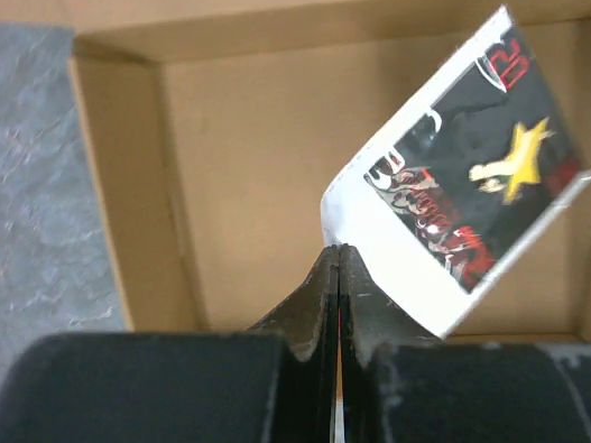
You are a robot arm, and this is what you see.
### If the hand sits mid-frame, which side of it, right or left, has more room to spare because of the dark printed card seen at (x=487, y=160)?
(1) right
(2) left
(2)

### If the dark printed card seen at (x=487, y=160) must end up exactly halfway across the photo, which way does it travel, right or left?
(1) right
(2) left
(2)

